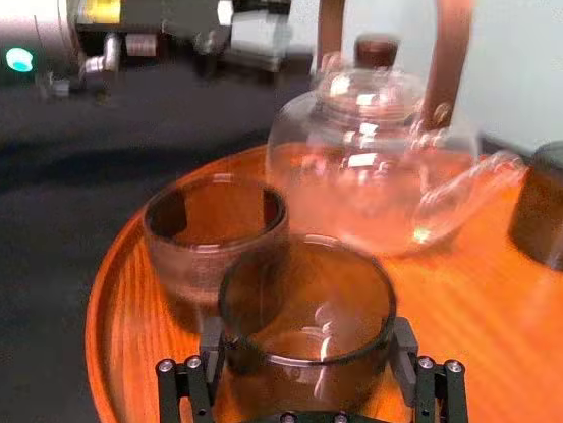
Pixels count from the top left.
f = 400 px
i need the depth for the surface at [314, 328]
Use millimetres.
Estimated at 196 millimetres.
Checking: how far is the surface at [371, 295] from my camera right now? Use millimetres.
Maybe 178 millimetres.
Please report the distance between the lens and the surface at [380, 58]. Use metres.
Somewhere near 0.239 metres.
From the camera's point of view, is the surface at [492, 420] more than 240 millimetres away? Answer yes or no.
No.
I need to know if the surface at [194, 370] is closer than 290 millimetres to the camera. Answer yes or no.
Yes.
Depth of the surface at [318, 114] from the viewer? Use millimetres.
I'd estimate 254 millimetres.
